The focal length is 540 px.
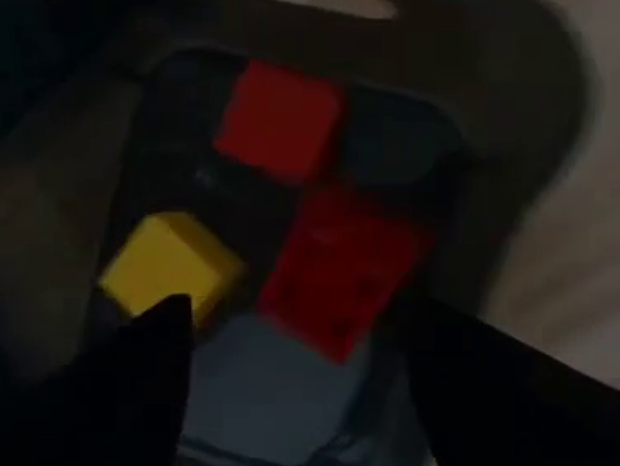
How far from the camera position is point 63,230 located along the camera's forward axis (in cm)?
20.3

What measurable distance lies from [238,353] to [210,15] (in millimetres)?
122

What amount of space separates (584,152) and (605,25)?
0.125 ft

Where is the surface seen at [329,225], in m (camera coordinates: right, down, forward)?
(0.005, -0.002, 0.148)

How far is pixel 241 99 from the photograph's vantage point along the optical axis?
15.6 centimetres

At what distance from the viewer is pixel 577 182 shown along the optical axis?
0.574 feet

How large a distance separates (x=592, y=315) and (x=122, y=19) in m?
0.19

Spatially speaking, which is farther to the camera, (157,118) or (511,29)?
(157,118)

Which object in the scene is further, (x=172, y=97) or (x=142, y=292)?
(x=172, y=97)

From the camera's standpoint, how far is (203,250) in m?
0.16

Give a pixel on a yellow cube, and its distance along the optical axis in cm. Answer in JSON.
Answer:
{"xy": [170, 263], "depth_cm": 15.9}

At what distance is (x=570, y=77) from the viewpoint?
101mm

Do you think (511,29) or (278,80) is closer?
(511,29)

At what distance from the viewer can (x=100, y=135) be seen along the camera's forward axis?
19.9 cm

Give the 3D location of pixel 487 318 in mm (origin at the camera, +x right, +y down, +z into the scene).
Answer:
(57, 28, 182)

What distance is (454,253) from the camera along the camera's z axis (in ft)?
0.58

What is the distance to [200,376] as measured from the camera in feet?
0.65

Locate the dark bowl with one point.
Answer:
(497, 75)

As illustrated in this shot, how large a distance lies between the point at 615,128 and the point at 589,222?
2.9 centimetres
